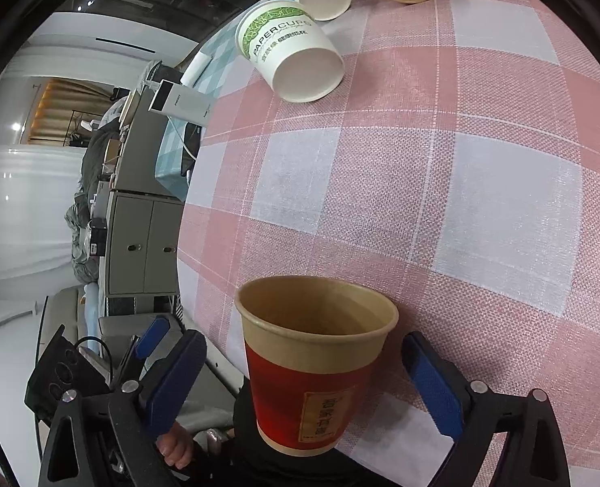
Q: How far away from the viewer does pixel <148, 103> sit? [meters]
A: 0.757 meters from the camera.
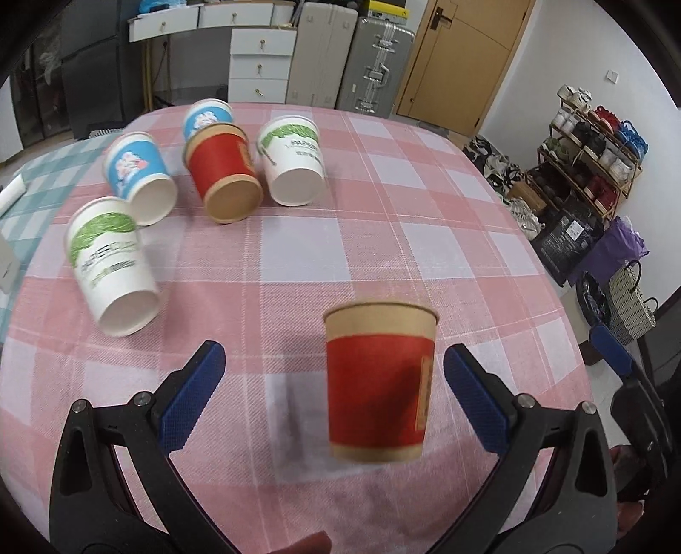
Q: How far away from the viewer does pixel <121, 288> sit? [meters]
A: 0.120 meters from the camera.
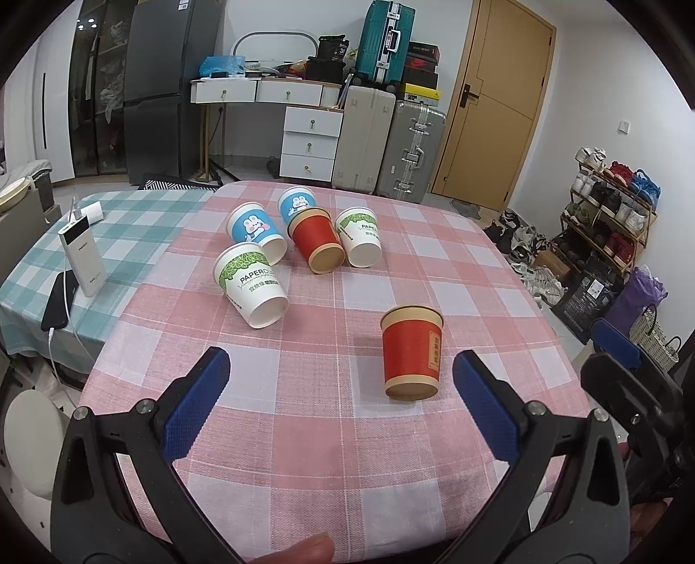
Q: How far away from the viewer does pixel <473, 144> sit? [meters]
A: 1.997 meters from the camera.
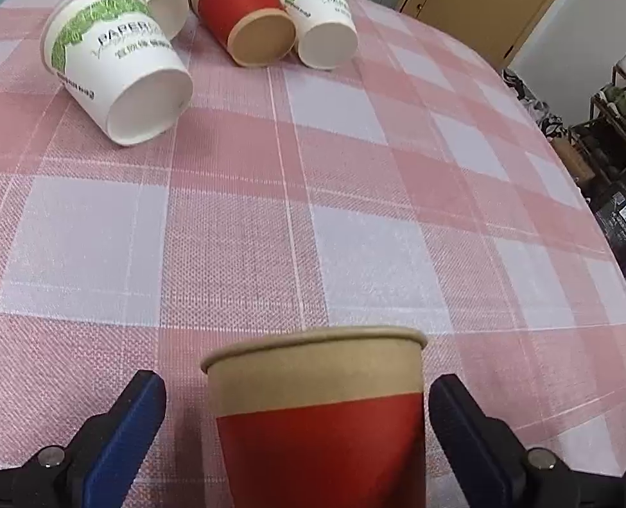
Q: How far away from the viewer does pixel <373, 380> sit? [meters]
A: 0.090 meters from the camera.
